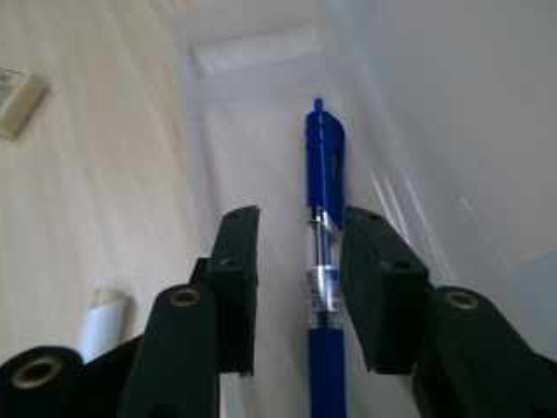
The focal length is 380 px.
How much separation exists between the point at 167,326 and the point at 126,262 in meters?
0.095

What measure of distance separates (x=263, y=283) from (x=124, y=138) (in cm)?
9.2

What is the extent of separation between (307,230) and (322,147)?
33 millimetres

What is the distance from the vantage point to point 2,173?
0.163 m

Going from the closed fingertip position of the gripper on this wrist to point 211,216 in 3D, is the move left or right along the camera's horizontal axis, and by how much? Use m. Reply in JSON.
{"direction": "left", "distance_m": 0.031}

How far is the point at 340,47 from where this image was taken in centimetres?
18.6

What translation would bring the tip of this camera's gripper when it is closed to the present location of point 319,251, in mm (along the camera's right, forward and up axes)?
(10, 21, -8)

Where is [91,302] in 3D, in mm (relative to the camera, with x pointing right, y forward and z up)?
(-70, 139, -35)

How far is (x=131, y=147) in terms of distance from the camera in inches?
6.55

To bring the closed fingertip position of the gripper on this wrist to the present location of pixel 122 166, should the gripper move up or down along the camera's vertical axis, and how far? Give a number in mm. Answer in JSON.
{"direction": "up", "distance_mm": 25}

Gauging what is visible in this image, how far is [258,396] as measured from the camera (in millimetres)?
125

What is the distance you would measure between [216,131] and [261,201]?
0.133 ft

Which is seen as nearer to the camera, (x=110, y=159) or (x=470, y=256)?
(x=470, y=256)

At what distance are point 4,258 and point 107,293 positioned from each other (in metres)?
0.052

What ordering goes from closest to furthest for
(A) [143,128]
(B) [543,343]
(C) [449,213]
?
(B) [543,343] < (C) [449,213] < (A) [143,128]

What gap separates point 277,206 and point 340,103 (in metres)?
0.058

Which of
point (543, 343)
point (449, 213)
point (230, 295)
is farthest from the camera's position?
point (449, 213)

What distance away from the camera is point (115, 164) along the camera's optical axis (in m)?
0.163

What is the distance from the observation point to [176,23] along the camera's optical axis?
0.197 metres

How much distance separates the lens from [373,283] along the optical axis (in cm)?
7.8

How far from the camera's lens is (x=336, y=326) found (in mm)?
123

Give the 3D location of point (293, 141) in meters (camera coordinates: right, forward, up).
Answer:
(0.006, 0.165, 0.029)

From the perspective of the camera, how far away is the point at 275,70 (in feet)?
0.595

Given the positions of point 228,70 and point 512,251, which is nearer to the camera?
point 512,251

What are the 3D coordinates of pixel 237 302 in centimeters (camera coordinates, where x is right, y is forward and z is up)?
(-0.8, 7.2, -1.8)

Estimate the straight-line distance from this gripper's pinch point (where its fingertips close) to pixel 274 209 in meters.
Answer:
0.040
